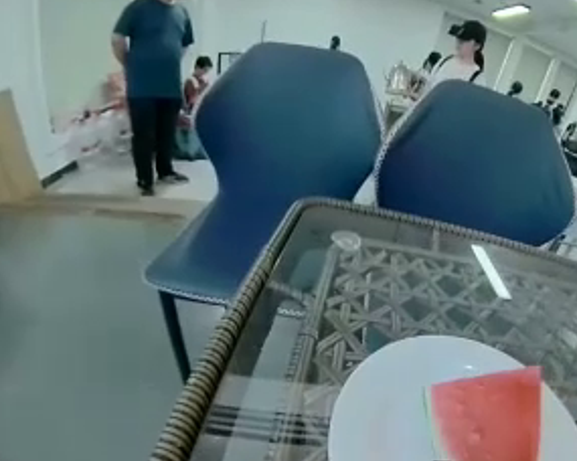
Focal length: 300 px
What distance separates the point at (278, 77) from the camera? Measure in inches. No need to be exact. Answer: 30 inches
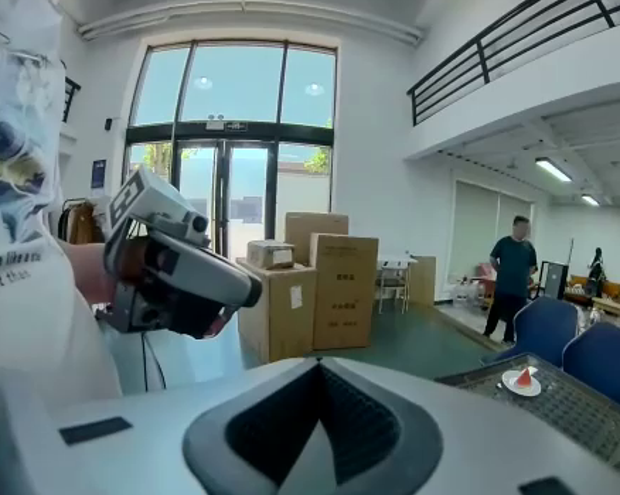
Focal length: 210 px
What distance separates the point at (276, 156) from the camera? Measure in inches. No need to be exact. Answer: 132 inches
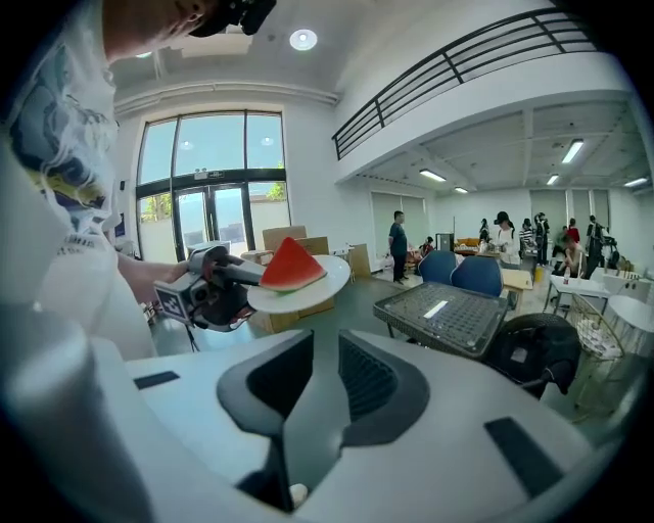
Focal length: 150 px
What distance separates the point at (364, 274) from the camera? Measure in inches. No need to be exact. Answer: 169 inches
